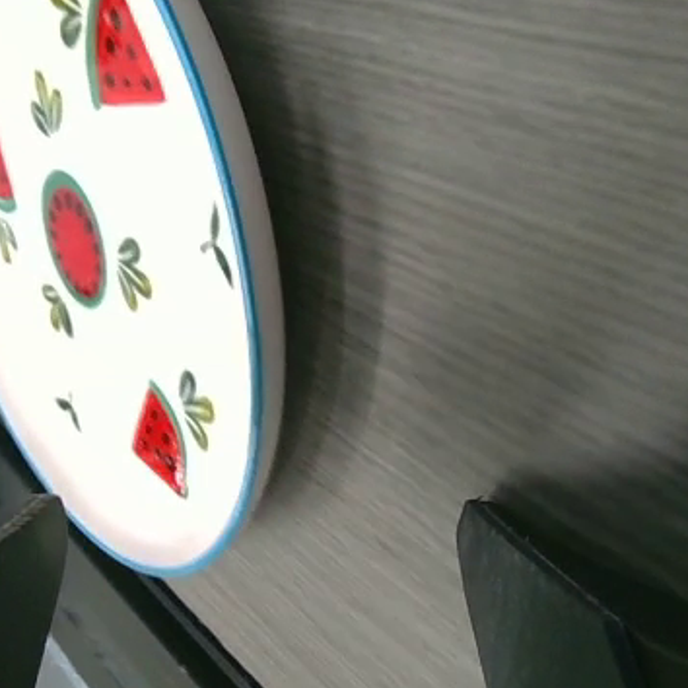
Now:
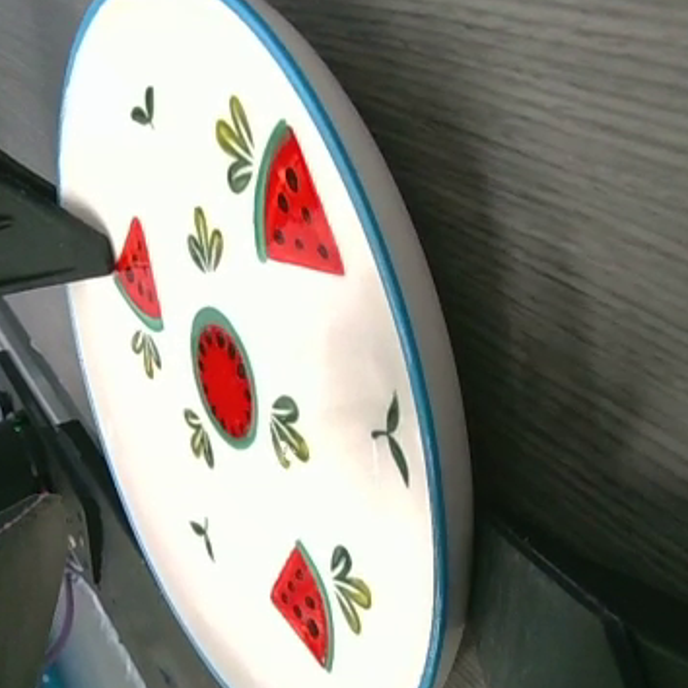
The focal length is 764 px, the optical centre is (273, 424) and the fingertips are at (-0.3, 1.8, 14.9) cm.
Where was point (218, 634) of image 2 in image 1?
[92, 503]
